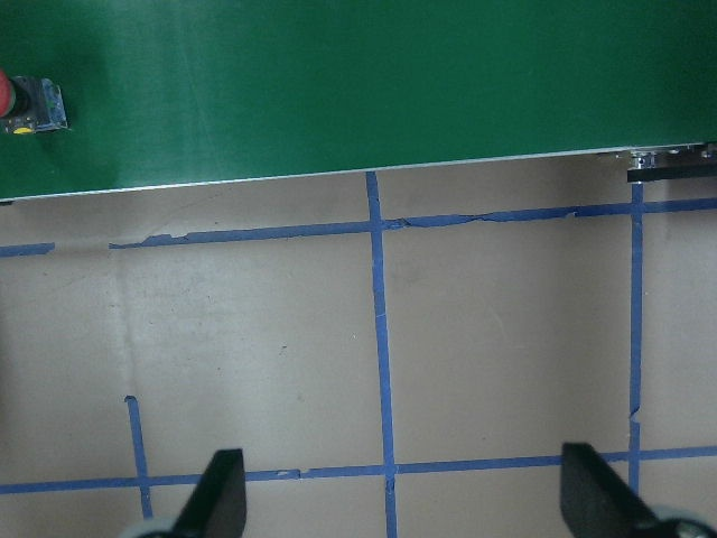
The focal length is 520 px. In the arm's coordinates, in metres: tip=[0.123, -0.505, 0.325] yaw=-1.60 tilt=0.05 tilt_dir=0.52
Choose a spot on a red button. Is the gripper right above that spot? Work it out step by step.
Red button: pixel (6, 89)
Spot straight below the gripper: (383, 304)
Error right in the image ~ -0.254 m
Error up in the image ~ 0.173 m
Image right, in the arm's axes = (cos(yaw), sin(yaw)) = (cos(-1.60), sin(-1.60)) = (-0.029, -1.000)
Image up, in the arm's axes = (-sin(yaw), cos(yaw)) = (1.000, -0.029)
Move = error right * image right + error up * image up = -0.254 * (-0.029, -1.000) + 0.173 * (1.000, -0.029) = (0.180, 0.249) m
New position = tip + move = (0.123, -0.505) + (0.180, 0.249) = (0.303, -0.256) m
Length of the move = sqrt(0.180**2 + 0.249**2) = 0.307 m
Lined up (within 0.02 m)? 0.307 >= 0.02, so no
